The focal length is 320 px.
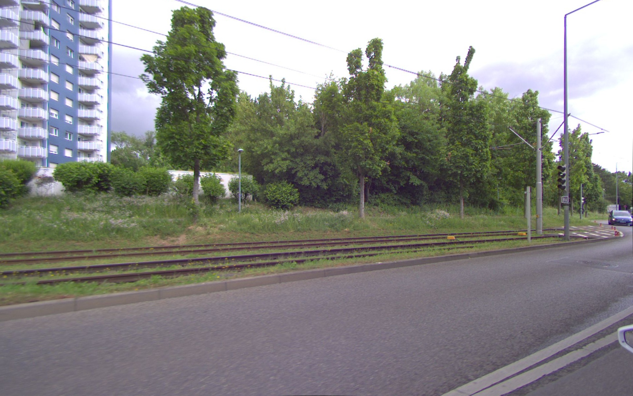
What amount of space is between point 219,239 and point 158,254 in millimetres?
4203

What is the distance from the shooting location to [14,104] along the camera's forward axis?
43.8m

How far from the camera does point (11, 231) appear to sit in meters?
11.1

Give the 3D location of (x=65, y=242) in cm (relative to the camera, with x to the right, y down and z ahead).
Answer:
(-888, 140, 1137)

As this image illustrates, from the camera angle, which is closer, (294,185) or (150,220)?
(150,220)

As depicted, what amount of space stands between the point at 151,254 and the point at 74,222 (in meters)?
5.05

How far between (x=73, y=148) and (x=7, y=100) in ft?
48.9

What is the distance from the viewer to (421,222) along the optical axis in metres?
21.8

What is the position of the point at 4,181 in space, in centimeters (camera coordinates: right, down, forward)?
(-1414, -83, 1461)

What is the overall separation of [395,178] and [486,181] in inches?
469

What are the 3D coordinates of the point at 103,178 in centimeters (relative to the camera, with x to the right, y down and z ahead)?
(-1224, -119, 1845)

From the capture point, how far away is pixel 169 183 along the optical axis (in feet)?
61.2

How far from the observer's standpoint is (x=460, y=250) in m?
9.35

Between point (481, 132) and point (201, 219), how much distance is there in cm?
2101

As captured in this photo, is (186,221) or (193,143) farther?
(186,221)

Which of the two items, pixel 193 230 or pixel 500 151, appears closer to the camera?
pixel 193 230

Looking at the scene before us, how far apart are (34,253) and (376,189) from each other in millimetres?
23188

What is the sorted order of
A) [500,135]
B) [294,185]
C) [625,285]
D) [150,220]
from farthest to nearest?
1. [500,135]
2. [294,185]
3. [150,220]
4. [625,285]

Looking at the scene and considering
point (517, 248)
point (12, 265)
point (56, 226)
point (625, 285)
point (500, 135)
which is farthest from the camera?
point (500, 135)

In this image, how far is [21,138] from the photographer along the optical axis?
48250 mm

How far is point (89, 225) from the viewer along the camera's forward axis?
40.7ft

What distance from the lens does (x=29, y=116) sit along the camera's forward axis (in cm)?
4868

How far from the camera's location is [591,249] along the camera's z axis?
1086cm
